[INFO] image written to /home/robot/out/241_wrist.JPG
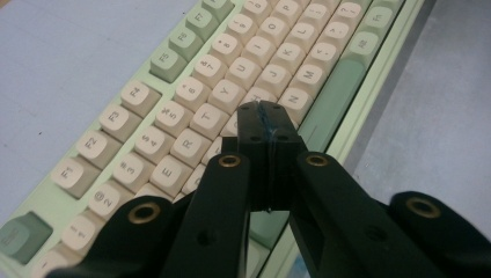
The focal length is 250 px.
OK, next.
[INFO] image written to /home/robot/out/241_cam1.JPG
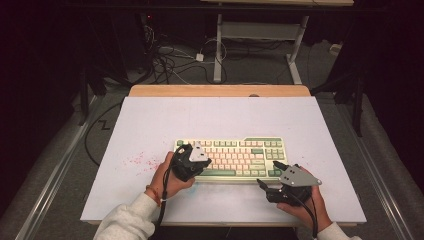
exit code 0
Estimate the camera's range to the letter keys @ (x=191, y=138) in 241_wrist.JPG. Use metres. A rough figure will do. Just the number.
0.14
